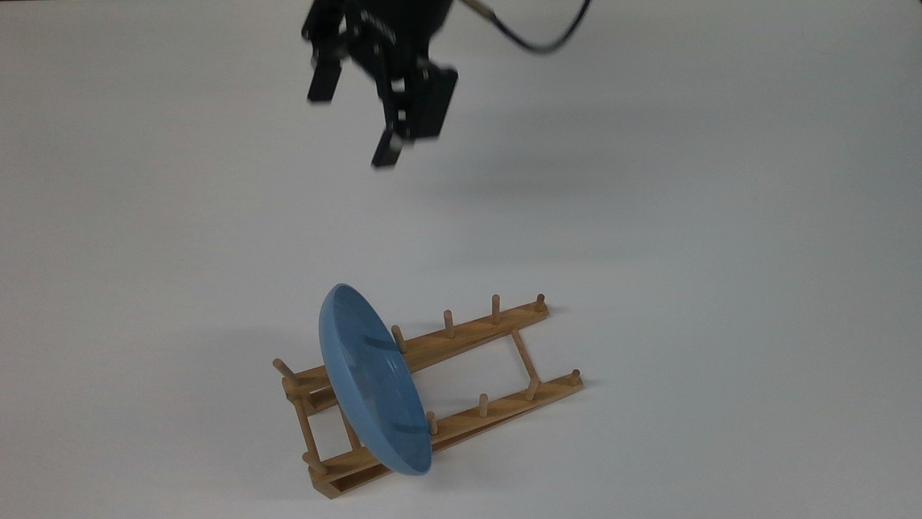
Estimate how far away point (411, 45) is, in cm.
52.0
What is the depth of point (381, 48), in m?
0.527
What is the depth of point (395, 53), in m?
0.529
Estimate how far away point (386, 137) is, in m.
0.554
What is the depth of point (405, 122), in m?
0.536
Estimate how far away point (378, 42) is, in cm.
52.7
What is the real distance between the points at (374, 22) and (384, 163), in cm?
10.6
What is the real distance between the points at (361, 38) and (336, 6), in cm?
4.2
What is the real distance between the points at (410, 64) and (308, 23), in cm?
11.7
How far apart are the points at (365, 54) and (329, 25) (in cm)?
7.2
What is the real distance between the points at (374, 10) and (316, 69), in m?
0.110
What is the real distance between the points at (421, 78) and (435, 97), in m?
0.020
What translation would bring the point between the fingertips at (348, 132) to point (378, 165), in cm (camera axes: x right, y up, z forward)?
3.0, -3.1, -2.5
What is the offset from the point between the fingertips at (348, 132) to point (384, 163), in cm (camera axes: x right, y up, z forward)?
3.5, -2.9, -3.0
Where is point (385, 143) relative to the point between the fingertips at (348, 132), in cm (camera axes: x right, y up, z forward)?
3.7, -1.5, -3.8
